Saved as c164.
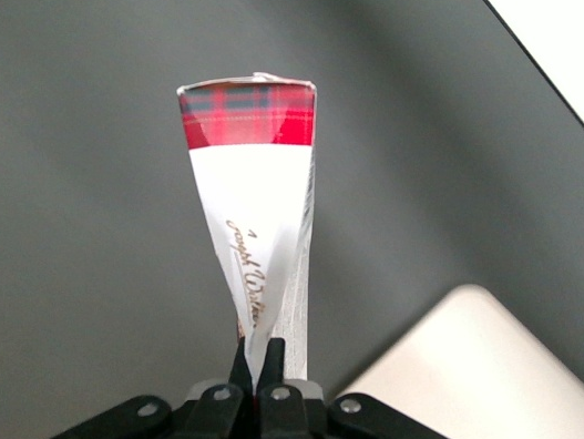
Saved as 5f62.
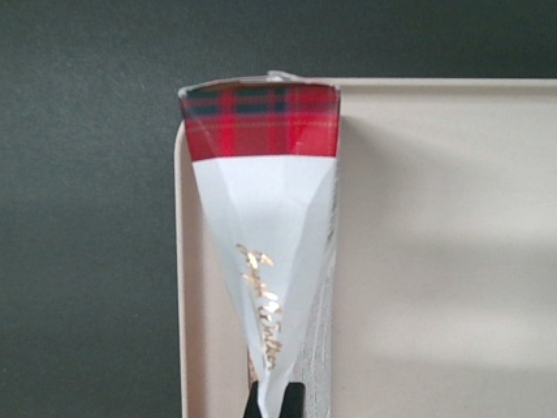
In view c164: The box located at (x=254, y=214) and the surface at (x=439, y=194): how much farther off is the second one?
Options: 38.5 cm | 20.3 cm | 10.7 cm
38.5 cm
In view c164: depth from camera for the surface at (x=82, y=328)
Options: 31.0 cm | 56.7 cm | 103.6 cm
56.7 cm
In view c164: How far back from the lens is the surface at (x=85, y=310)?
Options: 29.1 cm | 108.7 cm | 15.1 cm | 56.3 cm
56.3 cm
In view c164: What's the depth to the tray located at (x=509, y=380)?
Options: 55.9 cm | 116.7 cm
55.9 cm
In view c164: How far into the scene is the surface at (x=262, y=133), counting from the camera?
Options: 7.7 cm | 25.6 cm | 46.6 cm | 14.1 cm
14.1 cm
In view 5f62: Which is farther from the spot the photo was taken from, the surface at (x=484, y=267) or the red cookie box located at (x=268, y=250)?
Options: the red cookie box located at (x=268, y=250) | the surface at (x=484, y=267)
the surface at (x=484, y=267)
